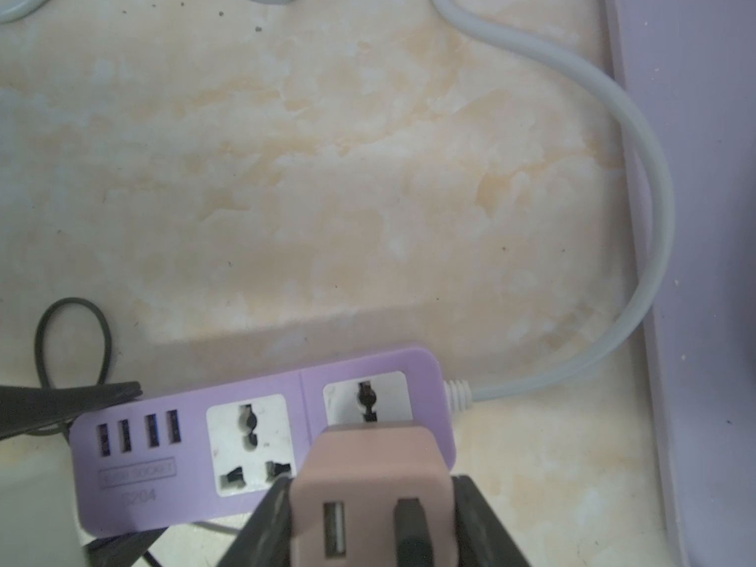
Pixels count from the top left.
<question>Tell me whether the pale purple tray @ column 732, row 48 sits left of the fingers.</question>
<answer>no</answer>
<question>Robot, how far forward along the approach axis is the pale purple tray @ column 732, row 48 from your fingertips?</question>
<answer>121 millimetres</answer>
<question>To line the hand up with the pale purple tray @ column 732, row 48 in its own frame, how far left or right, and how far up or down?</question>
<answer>right 165 millimetres / up 108 millimetres</answer>
